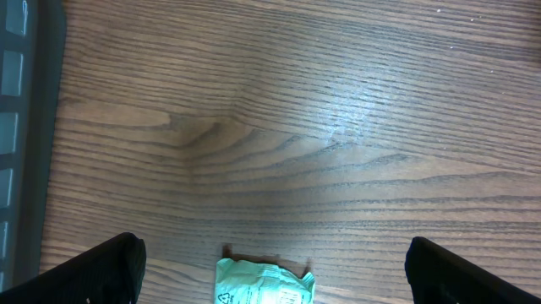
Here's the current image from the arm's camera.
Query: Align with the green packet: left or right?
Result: left
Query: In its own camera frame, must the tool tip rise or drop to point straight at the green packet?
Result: down
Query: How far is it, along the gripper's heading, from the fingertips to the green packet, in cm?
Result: 7.3
